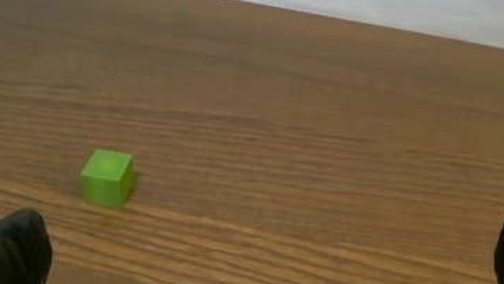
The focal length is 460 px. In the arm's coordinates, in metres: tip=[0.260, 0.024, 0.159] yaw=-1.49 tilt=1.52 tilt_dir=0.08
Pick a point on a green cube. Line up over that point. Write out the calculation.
Green cube: pixel (106, 176)
Going straight down, the gripper lands: below the picture
Gap right in the picture ≈ -0.095 m
Gap up in the picture ≈ 0.161 m
Picture right, in the arm's axes = (cos(yaw), sin(yaw)) = (cos(-1.49), sin(-1.49)) = (0.081, -0.997)
Picture up, in the arm's axes = (-sin(yaw), cos(yaw)) = (0.997, 0.081)
Move = gap right × picture right + gap up × picture up = -0.095 × (0.081, -0.997) + 0.161 × (0.997, 0.081) = (0.153, 0.108) m
Target = tip + move = (0.260, 0.024) + (0.153, 0.108) = (0.413, 0.132) m
Distance to move = √(0.153² + 0.108²) = 0.187 m
Lined up before moving (within 0.02 m)? 0.187 ≥ 0.02, so no
